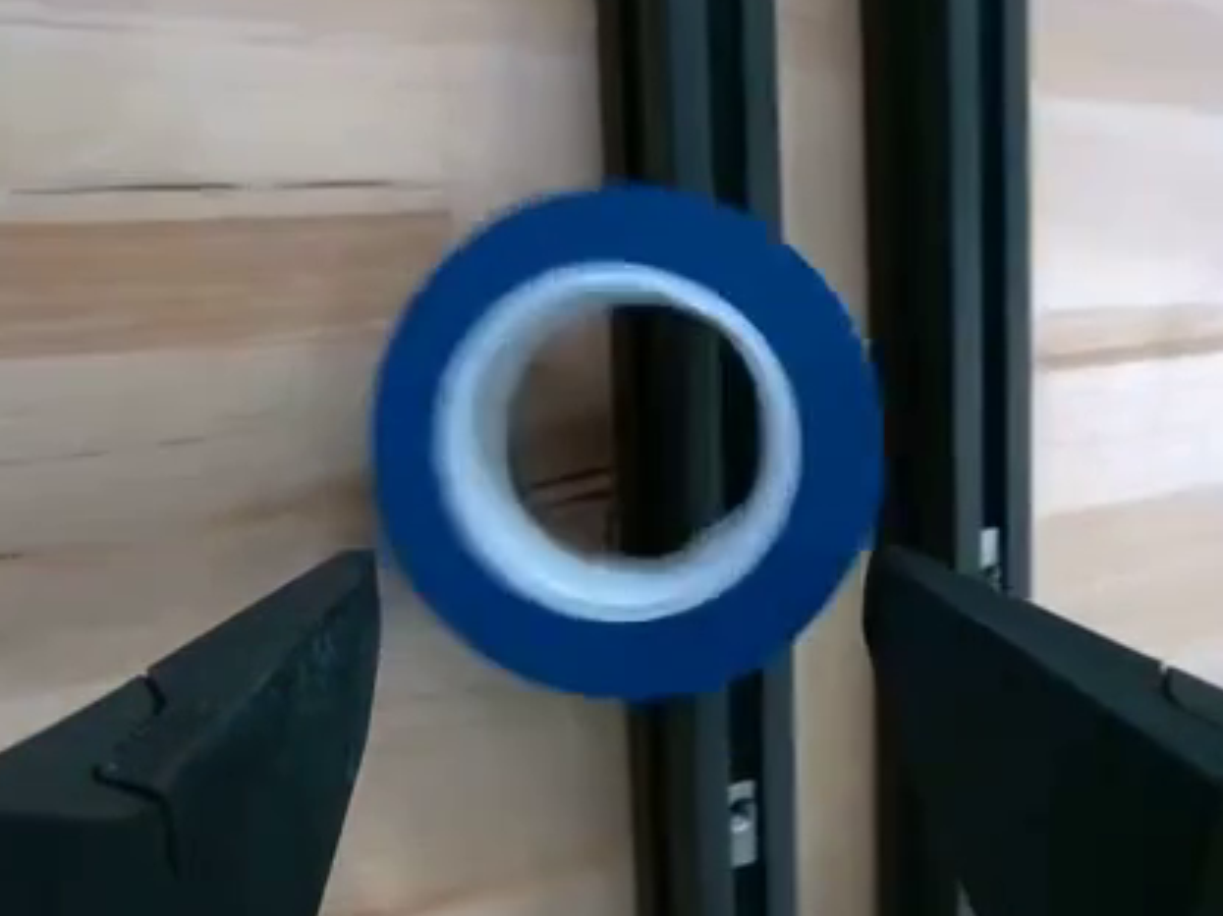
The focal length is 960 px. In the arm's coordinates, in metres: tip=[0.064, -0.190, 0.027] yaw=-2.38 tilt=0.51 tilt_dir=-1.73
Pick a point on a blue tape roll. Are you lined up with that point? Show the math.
Blue tape roll: pixel (626, 443)
Going straight down, the gripper lands at: (592, 559)
Error right in the image ≈ 0.022 m
Error up in the image ≈ 0.011 m
Image right, in the arm's axes = (cos(yaw), sin(yaw)) = (cos(-2.38), sin(-2.38)) = (-0.724, -0.690)
Image up, in the arm's axes = (-sin(yaw), cos(yaw)) = (0.690, -0.724)
Move = error right × image right + error up × image up = 0.022 × (-0.724, -0.690) + 0.011 × (0.690, -0.724) = (-0.008, -0.023) m
New position = tip + move = (0.064, -0.190) + (-0.008, -0.023) = (0.056, -0.213) m
Length of the move = √((-0.008)² + (-0.023)²) = 0.024 m
Lined up (within 0.02 m)? 0.024 ≥ 0.02, so no
